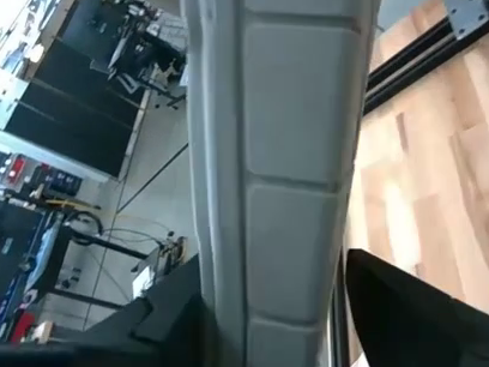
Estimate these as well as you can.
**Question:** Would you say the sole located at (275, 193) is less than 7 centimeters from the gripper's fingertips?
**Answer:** Yep

